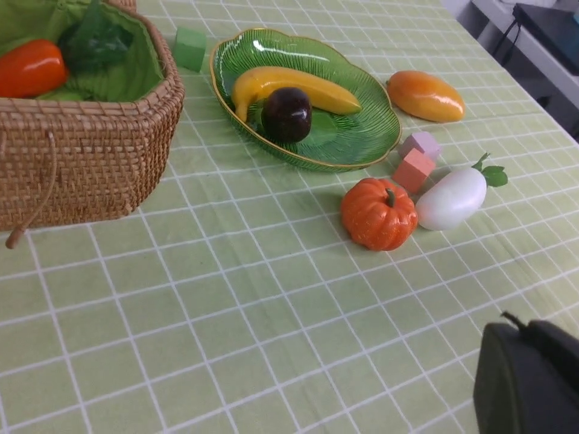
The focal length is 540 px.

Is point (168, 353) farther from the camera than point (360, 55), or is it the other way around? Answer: point (360, 55)
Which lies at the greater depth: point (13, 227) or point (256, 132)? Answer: point (256, 132)
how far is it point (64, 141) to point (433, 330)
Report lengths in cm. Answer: 39
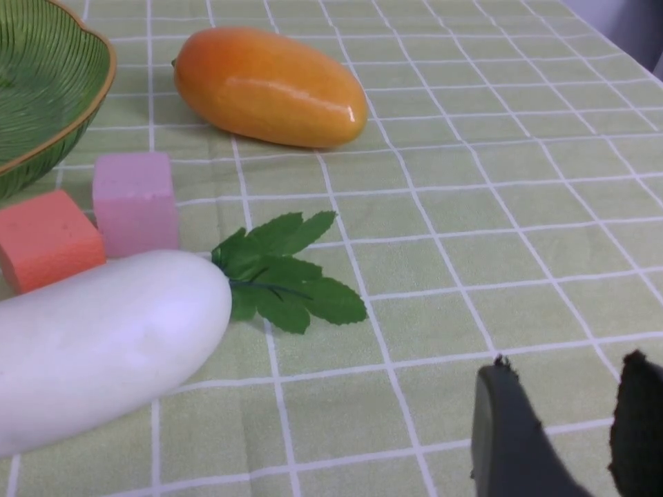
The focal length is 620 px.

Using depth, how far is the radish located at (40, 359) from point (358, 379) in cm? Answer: 12
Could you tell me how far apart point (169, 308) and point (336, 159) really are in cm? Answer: 19
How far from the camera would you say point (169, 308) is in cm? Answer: 22
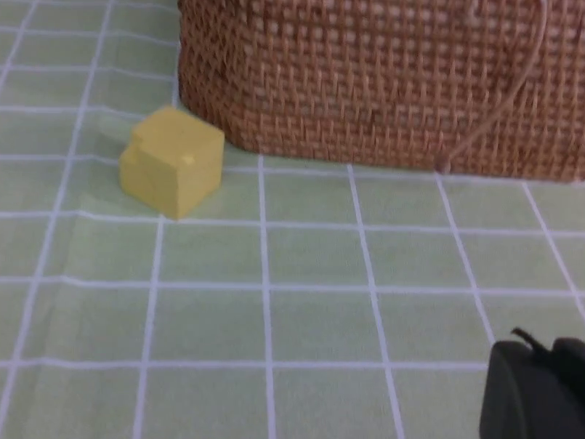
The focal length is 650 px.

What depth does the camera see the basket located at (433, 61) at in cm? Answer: 30
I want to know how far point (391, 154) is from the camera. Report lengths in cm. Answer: 35
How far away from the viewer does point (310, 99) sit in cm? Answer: 32
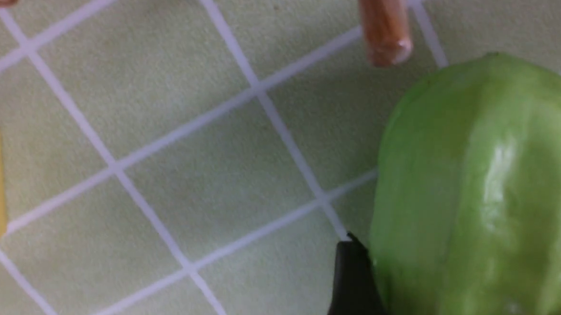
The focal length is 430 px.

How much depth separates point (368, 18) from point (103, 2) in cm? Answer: 4
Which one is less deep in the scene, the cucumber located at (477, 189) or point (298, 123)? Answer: cucumber located at (477, 189)
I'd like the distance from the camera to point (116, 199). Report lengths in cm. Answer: 13
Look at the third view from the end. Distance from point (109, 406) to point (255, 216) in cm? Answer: 14
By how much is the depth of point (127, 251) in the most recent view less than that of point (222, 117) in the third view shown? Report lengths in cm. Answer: 21
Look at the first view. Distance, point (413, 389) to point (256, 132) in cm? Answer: 33
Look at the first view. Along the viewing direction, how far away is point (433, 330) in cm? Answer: 56
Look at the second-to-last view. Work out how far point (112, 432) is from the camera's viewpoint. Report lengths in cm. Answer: 23
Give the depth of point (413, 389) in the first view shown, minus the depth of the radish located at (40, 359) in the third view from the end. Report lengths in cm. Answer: 30
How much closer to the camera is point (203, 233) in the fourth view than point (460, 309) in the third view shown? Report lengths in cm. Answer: 16
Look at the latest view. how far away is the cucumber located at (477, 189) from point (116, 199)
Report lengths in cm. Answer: 10
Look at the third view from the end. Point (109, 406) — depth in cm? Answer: 22
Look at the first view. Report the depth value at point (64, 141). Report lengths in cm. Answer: 41
